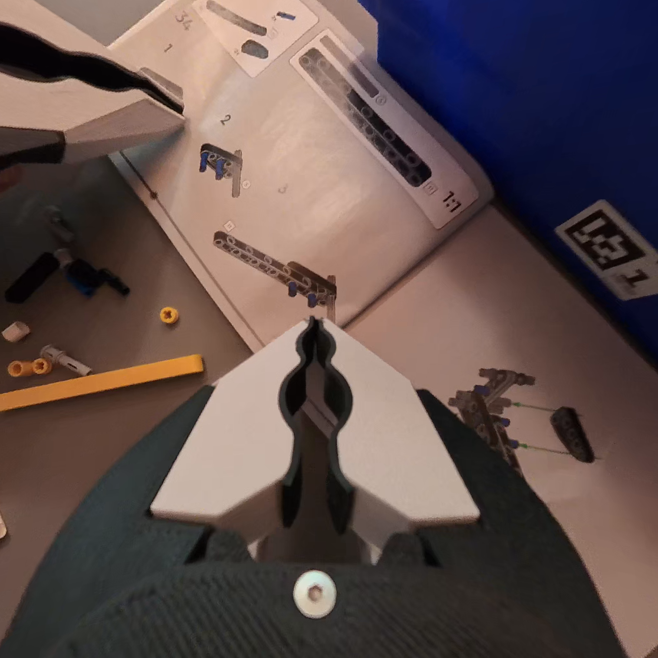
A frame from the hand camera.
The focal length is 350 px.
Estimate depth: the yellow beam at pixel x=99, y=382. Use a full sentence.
In this image, the depth of the yellow beam at pixel x=99, y=382 is roughly 0.158 m.
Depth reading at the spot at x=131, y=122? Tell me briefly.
The spot at x=131, y=122 sits 0.149 m from the camera.
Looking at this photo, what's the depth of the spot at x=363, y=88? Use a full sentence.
From where the picture was taken, the spot at x=363, y=88 is about 0.173 m away.
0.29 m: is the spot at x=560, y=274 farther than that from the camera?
No
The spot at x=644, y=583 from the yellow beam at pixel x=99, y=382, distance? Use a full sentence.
Measured in 3D, the distance from the spot at x=644, y=583 to the yellow beam at pixel x=99, y=382 is 0.254 m.
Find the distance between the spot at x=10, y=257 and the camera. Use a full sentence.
The estimated depth of the spot at x=10, y=257 from the camera is 0.174 m.
